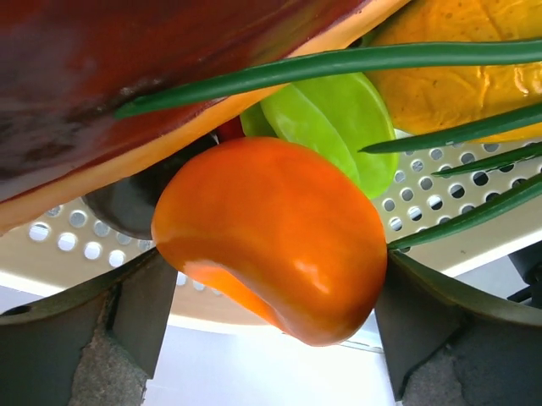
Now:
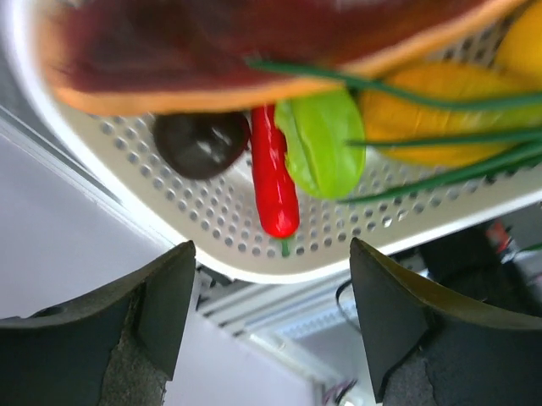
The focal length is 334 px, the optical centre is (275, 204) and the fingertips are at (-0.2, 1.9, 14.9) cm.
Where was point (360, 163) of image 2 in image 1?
[391, 158]
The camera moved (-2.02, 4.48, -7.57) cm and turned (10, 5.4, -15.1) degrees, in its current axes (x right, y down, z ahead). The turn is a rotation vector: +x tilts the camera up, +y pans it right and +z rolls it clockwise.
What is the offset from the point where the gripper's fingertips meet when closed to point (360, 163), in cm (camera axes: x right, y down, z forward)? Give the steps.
In image 1: (391, 158)
Lens distortion: small
Without the rotation = (391, 158) rotated by (-10, -5.4, 15.1) degrees = (357, 243)
Shift in y = 243 - 163 = 80 px
Pixels from centre = 243 - 204 = 39 px
Depth = (focal length · move down - pixels from centre · move ahead) / shift = (334 · 4.48 - 39 · (-7.57)) / 80 = (1496.32 - (-295.23)) / 80 = 1791.55 / 80 = 22.4 cm
Right of the camera = (x - centre x) · depth / focal length = (360 - 275) · 22.4 / 334 = 5.7 cm
Down from the camera = (y - centre y) · depth / focal length = (163 - 204) · 22.4 / 334 = -2.7 cm
Offset = (right, down, depth) - fingertips = (5.7, -2.7, 22.4) - (-0.2, 1.9, 14.9) = (5.9, -4.6, 7.5) cm
Between the fingers? no
